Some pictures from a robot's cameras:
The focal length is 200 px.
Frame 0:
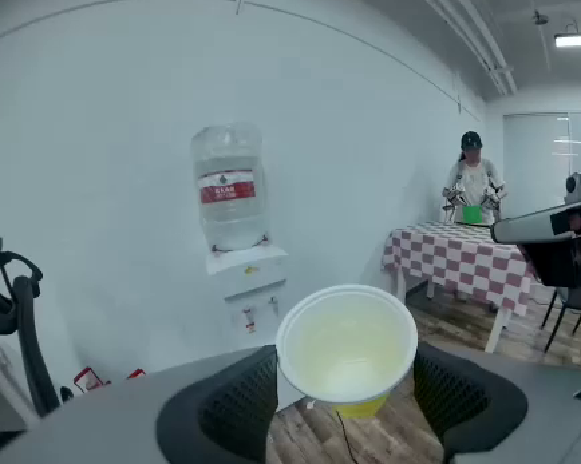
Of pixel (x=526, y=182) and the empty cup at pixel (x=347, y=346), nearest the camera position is the empty cup at pixel (x=347, y=346).
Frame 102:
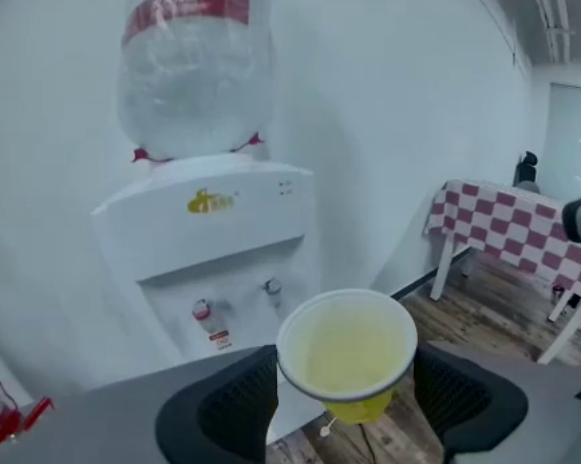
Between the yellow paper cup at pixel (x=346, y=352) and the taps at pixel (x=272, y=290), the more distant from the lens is the taps.
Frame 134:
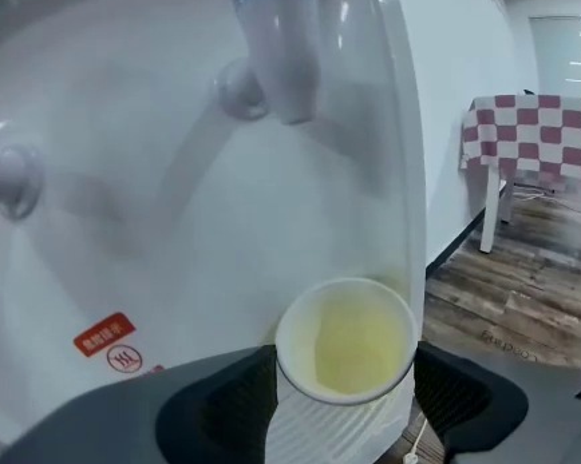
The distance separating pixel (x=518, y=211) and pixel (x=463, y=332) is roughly 1181 mm.
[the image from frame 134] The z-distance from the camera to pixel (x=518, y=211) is 831 mm.
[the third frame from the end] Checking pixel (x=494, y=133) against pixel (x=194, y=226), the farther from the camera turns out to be pixel (x=494, y=133).
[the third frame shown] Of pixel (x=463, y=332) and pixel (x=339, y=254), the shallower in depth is pixel (x=339, y=254).
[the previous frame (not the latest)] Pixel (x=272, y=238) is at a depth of 283 mm.
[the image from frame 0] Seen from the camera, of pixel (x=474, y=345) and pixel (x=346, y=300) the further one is pixel (x=474, y=345).
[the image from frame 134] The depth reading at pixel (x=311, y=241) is 108 mm.
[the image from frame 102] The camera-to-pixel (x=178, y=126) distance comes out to 263 mm.
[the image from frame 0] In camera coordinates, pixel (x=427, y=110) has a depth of 1374 mm.
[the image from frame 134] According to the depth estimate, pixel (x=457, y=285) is 597 mm from the camera.
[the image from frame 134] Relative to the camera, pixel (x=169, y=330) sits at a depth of 86 mm.
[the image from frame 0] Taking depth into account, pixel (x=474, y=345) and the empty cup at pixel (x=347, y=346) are 1528 mm apart.
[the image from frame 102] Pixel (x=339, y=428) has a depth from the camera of 501 mm.
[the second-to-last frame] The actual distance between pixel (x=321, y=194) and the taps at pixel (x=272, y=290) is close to 393 mm.
